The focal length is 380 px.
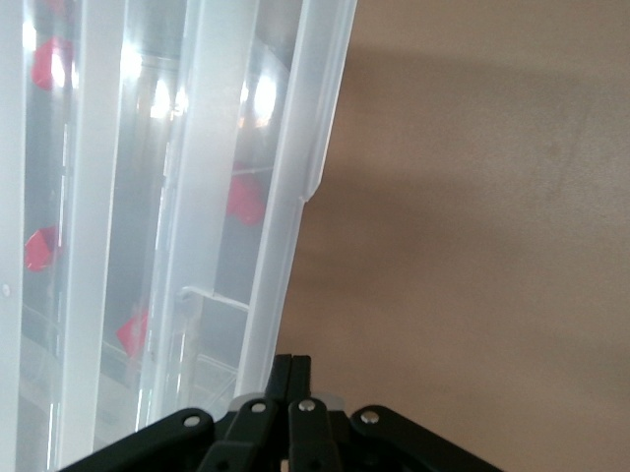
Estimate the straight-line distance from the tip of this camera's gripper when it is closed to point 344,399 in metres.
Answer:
0.205

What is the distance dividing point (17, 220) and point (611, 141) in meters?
0.378

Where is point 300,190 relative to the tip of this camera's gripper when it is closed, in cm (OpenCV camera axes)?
(0.3, -8.0, 0.4)

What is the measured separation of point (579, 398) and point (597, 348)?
0.134 ft

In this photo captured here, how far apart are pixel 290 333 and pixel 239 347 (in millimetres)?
150

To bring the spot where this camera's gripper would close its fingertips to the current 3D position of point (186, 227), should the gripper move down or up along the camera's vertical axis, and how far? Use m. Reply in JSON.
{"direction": "up", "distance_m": 0.065}

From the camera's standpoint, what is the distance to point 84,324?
22.6 cm

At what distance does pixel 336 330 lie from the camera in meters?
0.339

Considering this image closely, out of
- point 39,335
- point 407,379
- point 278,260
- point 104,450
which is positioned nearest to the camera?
point 104,450

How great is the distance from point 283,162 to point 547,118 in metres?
0.204

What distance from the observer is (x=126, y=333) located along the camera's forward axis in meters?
0.226

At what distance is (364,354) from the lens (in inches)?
13.09

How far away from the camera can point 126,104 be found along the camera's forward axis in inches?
8.02

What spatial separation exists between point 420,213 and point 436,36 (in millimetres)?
130

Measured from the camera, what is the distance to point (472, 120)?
0.276 m

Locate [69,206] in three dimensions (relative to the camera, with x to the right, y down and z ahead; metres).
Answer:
(-0.145, -0.018, 0.220)

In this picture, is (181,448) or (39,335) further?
(39,335)

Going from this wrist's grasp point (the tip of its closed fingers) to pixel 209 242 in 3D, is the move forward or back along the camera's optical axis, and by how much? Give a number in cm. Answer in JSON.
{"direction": "forward", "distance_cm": 3.6}

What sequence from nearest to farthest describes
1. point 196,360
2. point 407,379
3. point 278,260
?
point 278,260 → point 196,360 → point 407,379

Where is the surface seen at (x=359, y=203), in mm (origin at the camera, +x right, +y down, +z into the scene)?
(35, -28, 314)

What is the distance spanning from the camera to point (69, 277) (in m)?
0.220

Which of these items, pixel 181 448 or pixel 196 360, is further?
pixel 196 360

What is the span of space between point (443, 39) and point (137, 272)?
260mm

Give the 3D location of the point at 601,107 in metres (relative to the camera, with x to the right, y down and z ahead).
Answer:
(0.186, -0.085, 0.247)

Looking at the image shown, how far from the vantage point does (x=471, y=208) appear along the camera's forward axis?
28.5cm

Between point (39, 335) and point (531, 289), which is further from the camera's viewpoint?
point (531, 289)

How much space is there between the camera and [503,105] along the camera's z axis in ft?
0.877
